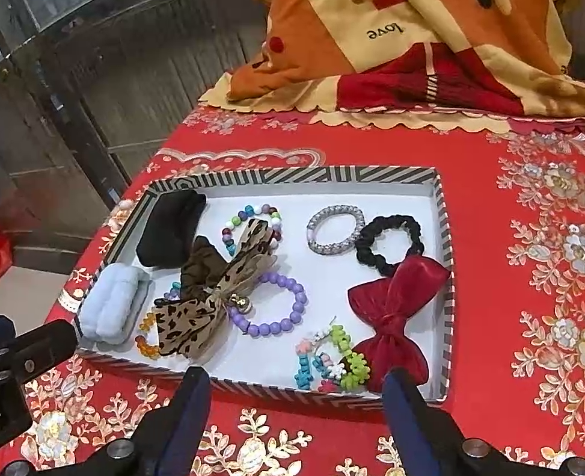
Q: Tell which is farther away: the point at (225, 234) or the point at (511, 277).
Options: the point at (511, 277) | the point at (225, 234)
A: the point at (225, 234)
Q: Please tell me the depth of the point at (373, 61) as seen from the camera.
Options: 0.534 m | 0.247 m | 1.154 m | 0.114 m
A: 0.534 m
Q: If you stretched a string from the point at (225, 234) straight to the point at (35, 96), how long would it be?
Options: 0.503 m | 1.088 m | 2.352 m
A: 1.088 m
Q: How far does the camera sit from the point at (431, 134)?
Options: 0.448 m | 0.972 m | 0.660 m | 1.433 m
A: 0.448 m
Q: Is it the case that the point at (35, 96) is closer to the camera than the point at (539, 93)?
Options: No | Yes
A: No
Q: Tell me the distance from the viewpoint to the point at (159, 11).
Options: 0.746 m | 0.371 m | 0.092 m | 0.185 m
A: 0.746 m
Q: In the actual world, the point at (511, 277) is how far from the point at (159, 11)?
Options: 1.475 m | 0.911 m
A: 0.911 m
